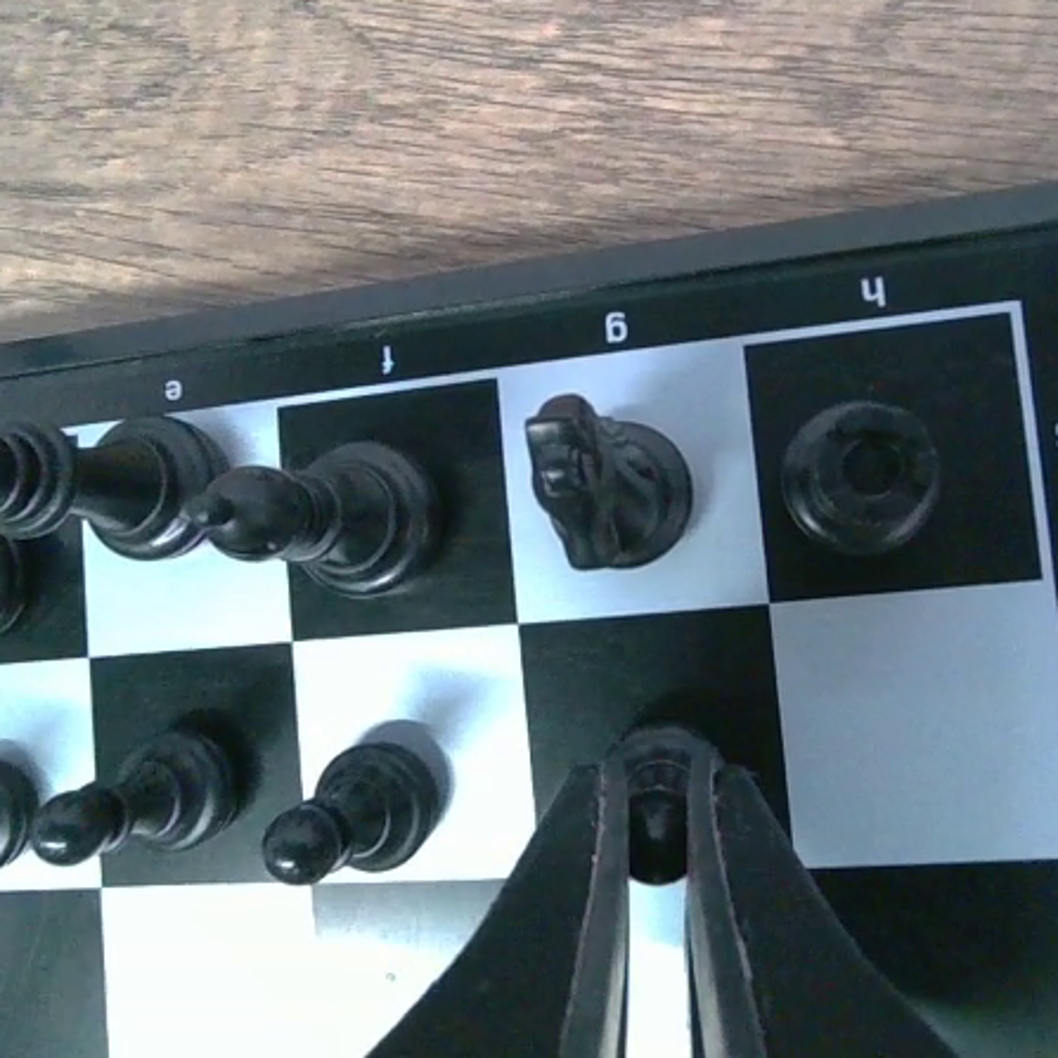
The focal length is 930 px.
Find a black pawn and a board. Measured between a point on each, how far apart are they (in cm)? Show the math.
Black pawn: at (372, 810), depth ~ 11.1 cm
Board: at (957, 713), depth ~ 10.7 cm
Difference in the image plane ~ 7.0 cm
Depth difference = 11.1 - 10.7 = 0.4 cm
Straight-line distance = sqrt(difference in the image plane**2 + depth difference**2) = sqrt(7.0**2 + 0.4**2) = 7.0 cm
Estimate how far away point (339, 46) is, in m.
0.14
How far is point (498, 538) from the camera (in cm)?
11.8
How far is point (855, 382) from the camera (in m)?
0.11
